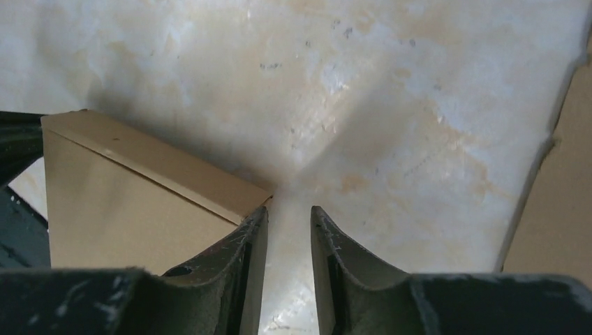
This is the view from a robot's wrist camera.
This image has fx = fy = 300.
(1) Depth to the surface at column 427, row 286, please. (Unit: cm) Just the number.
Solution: 3
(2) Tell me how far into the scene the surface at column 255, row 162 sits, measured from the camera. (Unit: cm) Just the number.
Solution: 17
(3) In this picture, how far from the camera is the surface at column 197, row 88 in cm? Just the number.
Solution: 17
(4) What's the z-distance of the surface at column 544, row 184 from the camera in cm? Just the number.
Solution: 13
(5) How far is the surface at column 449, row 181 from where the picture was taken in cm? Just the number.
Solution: 14
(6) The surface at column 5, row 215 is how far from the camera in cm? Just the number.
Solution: 27
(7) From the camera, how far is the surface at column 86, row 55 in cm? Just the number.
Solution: 19
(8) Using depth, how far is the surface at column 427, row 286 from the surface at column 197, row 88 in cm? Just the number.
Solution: 16
